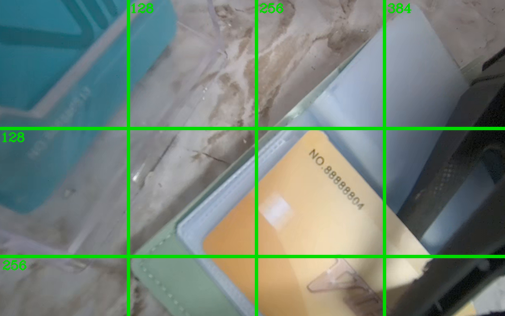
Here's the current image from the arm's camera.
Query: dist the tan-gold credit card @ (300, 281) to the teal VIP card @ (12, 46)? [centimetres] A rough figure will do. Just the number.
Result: 10
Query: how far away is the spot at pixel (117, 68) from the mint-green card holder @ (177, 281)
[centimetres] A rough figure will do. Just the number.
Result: 7
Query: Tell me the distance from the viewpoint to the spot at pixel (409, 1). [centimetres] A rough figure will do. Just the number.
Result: 18
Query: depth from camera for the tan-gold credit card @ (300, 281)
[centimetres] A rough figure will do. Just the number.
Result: 9
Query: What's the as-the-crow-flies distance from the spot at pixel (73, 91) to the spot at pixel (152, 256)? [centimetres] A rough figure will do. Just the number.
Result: 6
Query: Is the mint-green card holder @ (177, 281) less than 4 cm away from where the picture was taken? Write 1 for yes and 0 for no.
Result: 0
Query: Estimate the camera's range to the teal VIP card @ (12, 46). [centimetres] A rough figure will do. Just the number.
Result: 8
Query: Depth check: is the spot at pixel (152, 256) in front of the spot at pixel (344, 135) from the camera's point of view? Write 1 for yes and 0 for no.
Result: 1
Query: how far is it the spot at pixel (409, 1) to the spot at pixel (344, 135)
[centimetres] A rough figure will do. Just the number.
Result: 12
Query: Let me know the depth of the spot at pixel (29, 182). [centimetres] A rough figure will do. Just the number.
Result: 9
